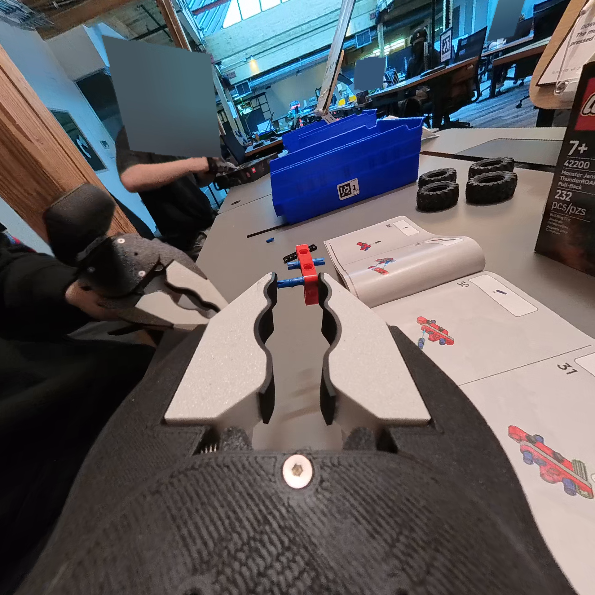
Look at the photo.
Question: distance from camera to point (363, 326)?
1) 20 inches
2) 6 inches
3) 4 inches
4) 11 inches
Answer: 3) 4 inches

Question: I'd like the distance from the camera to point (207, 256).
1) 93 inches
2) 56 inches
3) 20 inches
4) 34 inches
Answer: 3) 20 inches

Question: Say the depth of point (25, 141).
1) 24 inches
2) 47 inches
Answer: 1) 24 inches

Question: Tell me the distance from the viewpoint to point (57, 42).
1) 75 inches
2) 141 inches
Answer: 2) 141 inches

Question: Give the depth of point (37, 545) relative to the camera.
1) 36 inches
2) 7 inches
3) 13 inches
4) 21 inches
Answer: 2) 7 inches

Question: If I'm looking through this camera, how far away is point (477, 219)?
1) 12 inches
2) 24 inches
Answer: 1) 12 inches

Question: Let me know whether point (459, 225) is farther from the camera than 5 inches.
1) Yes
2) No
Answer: 1) Yes

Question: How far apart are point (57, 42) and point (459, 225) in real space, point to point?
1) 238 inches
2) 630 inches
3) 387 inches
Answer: 1) 238 inches

